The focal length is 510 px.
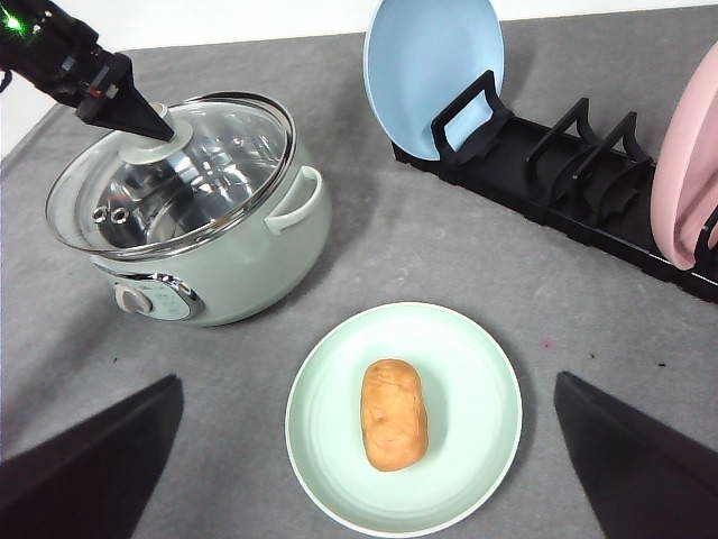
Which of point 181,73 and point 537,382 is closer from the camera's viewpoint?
point 537,382

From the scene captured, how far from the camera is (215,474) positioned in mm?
456

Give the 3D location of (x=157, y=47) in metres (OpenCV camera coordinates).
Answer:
(-0.418, -0.436, 1.011)

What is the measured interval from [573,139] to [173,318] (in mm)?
461

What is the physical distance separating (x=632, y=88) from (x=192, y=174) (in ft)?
1.757

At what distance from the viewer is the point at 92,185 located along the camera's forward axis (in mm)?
533

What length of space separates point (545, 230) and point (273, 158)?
12.21 inches

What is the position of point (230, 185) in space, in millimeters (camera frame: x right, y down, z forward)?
(-168, -100, 619)

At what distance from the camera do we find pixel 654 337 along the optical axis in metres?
0.434

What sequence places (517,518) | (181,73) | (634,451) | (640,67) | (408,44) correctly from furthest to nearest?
(181,73)
(640,67)
(408,44)
(517,518)
(634,451)

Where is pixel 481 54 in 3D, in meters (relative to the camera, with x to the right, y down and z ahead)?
(0.133, -0.250, 0.598)

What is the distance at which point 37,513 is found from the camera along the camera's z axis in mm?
70

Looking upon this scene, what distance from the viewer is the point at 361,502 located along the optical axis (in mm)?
403

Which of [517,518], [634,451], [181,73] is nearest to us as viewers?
[634,451]

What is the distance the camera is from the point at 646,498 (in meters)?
0.083

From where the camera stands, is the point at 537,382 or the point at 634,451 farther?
the point at 537,382

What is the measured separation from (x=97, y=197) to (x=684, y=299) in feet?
1.886

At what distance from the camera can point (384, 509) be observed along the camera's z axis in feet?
1.302

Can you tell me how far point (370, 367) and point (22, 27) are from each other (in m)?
0.375

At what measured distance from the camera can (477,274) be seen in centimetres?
51.4

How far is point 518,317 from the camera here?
475 mm

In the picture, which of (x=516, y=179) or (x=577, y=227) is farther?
(x=516, y=179)

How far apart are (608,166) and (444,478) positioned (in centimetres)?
36.0
